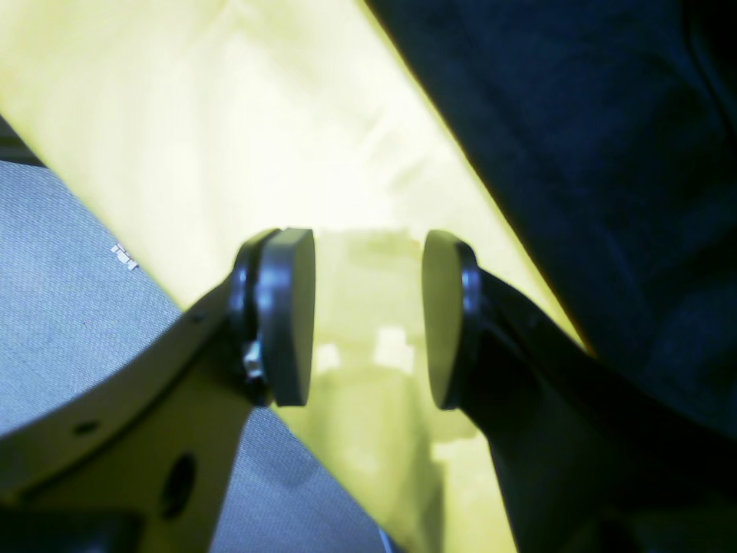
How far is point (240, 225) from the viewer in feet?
0.582

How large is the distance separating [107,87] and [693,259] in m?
0.255

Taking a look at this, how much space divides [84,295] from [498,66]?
40.00 inches

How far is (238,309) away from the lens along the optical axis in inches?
3.29

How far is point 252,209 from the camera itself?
0.176 m

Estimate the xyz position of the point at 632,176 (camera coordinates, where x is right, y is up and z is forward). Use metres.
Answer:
(0.110, 0.042, 0.176)

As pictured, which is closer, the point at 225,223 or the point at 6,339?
the point at 225,223

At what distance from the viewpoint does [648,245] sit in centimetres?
18.5

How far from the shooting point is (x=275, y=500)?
1.084 m

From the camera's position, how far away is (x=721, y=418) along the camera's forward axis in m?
0.195

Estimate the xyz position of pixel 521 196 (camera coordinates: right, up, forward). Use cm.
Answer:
(6.4, 3.4, 17.7)

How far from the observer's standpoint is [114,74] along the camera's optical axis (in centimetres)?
16.0

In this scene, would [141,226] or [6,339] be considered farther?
[6,339]

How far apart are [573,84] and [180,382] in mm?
173

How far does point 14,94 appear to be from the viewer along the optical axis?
0.166 meters

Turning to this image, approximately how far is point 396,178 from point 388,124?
21 millimetres

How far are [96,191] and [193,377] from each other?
14.8 centimetres

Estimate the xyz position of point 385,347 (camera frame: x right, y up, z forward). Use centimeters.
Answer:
(0.8, -3.3, 19.6)

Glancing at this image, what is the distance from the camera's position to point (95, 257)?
892 millimetres

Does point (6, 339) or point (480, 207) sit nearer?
point (480, 207)

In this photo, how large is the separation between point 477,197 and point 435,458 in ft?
0.428
